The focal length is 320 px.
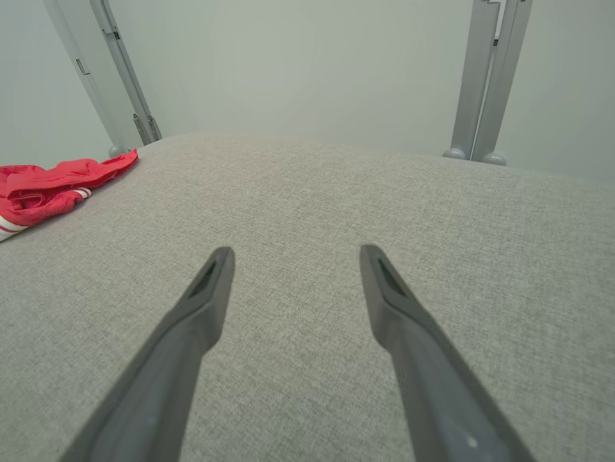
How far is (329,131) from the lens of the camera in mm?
728

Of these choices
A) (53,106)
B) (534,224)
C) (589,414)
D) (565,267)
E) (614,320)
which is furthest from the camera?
(53,106)

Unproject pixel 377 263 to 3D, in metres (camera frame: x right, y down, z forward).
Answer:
(0.021, 0.010, 0.098)

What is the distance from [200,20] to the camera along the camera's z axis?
0.731 m

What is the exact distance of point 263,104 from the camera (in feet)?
2.573

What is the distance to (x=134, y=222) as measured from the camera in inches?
10.98

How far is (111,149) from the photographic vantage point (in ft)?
2.660

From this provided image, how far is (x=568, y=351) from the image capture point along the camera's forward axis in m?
0.149

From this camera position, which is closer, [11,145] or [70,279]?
[70,279]

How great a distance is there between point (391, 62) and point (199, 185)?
443 millimetres

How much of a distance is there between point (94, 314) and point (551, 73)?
62.5 centimetres

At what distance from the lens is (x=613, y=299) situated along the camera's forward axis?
16.8 centimetres

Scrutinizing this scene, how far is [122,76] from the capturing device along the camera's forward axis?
981 mm

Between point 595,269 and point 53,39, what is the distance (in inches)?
37.92

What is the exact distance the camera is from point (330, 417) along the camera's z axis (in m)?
0.138

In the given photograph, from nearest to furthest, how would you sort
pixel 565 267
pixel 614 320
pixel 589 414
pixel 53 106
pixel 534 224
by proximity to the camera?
pixel 589 414 → pixel 614 320 → pixel 565 267 → pixel 534 224 → pixel 53 106

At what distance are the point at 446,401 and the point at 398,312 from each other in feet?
0.076

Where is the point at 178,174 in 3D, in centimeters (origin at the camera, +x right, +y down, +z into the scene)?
(-14.6, -6.4, 35.0)

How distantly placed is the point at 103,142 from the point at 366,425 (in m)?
0.914

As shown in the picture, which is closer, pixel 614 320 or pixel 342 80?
pixel 614 320

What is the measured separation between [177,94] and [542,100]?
90.0 centimetres

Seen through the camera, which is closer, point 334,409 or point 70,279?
point 334,409

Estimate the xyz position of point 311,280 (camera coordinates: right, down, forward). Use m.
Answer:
(0.002, 0.031, 0.199)
